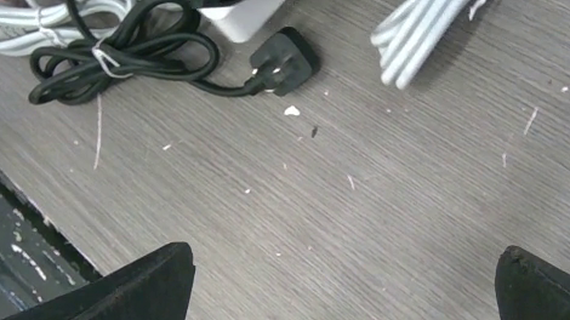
The distance separating the black plug from the fingertips is 20.6 cm.
